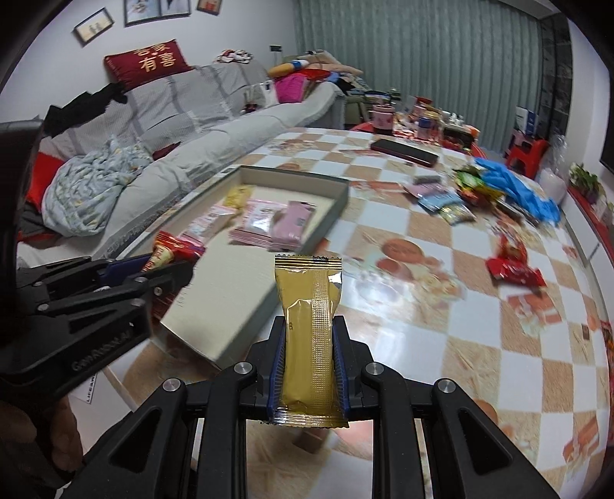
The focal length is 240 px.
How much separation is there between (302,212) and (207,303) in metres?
0.163

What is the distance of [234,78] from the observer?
1.514 meters

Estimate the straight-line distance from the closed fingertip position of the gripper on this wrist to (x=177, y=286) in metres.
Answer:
0.091

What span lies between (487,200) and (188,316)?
18.64 inches

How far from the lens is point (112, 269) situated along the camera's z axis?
118 mm

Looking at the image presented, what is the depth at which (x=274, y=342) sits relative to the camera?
0.311 feet

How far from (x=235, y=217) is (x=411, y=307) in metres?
0.257

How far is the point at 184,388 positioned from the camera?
0.064 meters

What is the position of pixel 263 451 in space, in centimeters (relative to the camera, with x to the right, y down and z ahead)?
(-3.3, 13.6, 12.8)

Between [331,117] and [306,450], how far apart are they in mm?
2480

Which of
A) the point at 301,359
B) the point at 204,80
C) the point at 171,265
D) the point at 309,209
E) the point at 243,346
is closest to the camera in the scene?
the point at 301,359

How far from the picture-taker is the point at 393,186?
370 millimetres

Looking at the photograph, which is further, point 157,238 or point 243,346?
point 243,346

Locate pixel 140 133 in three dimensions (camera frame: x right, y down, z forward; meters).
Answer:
(-1.060, -0.813, 1.034)

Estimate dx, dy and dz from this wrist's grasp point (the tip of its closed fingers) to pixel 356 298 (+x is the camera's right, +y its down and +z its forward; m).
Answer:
(0.044, -0.002, 0.095)

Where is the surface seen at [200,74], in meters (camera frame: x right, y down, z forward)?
(-0.853, -1.477, 1.266)

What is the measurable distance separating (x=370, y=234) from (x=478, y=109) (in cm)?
322.0

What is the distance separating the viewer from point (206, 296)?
22.9cm

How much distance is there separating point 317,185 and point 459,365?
0.301 meters

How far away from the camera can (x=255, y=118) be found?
1310mm

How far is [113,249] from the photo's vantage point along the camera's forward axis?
67.5cm

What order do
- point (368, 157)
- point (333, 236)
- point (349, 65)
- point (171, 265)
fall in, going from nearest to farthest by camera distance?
1. point (171, 265)
2. point (333, 236)
3. point (368, 157)
4. point (349, 65)

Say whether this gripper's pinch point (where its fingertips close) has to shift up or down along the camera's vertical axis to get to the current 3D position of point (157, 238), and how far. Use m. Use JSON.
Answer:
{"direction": "up", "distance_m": 0.055}

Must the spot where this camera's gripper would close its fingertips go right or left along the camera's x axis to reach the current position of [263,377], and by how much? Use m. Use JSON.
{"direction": "left", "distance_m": 0.017}

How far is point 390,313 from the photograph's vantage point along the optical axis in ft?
0.683

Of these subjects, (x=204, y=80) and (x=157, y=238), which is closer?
(x=157, y=238)

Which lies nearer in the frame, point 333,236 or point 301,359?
point 301,359
